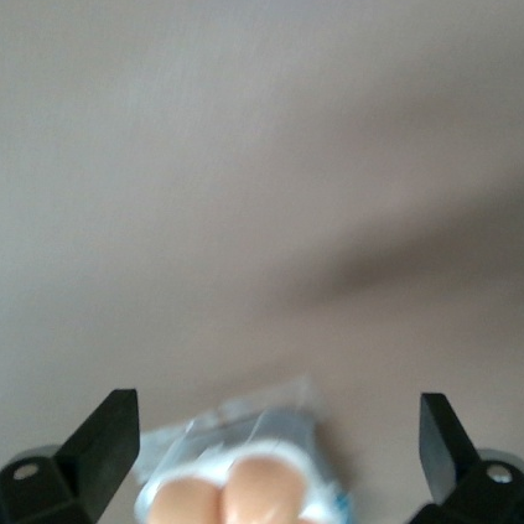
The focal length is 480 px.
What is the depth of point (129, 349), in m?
0.272
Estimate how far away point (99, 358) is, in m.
0.276
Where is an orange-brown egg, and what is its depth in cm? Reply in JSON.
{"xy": [264, 492], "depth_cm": 23.9}
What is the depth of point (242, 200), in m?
0.240
